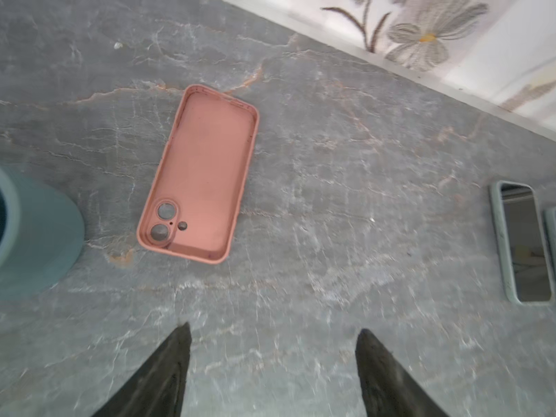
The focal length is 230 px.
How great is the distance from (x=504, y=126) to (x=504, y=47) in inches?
4.34

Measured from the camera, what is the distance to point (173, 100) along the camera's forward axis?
0.222m

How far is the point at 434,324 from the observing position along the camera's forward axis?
264mm

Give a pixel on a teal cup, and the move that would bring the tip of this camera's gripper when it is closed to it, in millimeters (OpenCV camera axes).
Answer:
[40, 231], offset (-130, -38, 33)

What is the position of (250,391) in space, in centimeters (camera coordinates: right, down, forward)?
(-2.3, 14.4, 19.7)

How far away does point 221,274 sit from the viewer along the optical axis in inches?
8.15

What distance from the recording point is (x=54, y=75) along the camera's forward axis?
0.194 meters

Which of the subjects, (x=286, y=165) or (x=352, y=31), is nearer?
(x=286, y=165)

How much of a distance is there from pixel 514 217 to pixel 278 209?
33.1 centimetres

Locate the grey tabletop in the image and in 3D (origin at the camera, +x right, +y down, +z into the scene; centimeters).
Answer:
(347, 202), at (7.7, -0.7, 25.9)

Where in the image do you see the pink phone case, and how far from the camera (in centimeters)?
(200, 173), 21.3 centimeters

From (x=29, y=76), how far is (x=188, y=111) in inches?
5.01

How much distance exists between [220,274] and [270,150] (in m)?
0.124

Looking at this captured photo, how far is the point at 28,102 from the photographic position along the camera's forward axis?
7.30 inches

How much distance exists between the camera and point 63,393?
0.531 feet

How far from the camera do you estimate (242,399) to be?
195mm

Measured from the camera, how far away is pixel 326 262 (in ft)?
0.783

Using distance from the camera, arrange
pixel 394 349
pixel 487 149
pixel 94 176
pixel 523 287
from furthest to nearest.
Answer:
pixel 487 149, pixel 523 287, pixel 394 349, pixel 94 176

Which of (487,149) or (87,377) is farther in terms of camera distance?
(487,149)

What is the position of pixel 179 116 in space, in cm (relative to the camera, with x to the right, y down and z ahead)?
(-9.2, -8.0, 21.3)
